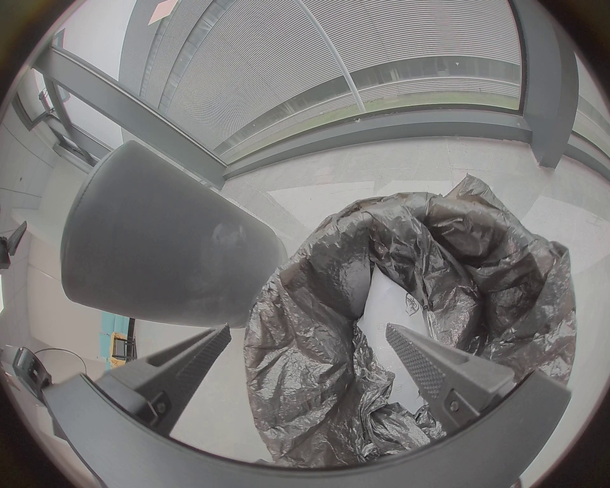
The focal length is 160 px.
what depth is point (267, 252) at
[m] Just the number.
0.365
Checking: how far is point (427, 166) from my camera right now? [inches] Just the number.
12.2
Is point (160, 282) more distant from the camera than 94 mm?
Yes.
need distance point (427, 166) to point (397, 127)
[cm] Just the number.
14.0
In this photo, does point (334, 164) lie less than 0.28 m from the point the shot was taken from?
No.
